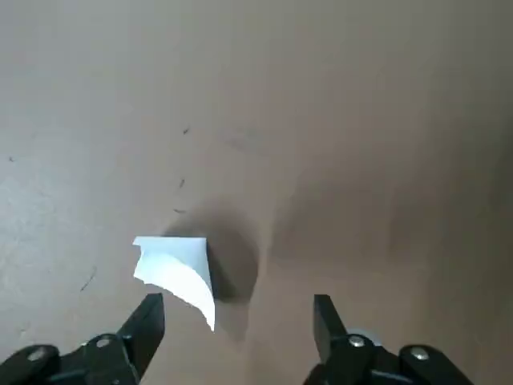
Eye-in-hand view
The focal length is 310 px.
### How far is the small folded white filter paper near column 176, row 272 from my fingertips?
6.3 centimetres.

